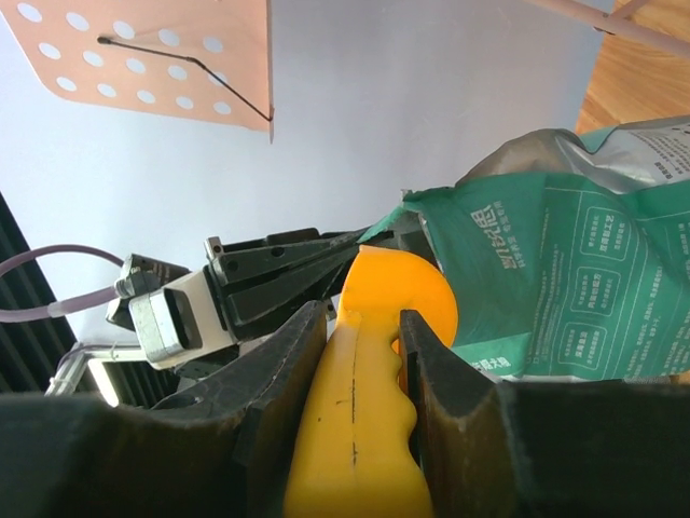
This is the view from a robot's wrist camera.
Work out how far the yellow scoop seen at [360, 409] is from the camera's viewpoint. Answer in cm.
Approximately 8.5 cm.
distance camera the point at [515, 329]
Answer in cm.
Looks like 26.3 cm.
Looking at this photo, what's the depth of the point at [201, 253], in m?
The point at [201, 253] sits about 0.902 m away.
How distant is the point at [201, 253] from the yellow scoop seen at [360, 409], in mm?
Estimated: 862 mm.
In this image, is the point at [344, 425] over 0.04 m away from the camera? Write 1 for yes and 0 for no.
1
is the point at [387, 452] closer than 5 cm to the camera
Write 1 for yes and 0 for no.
0
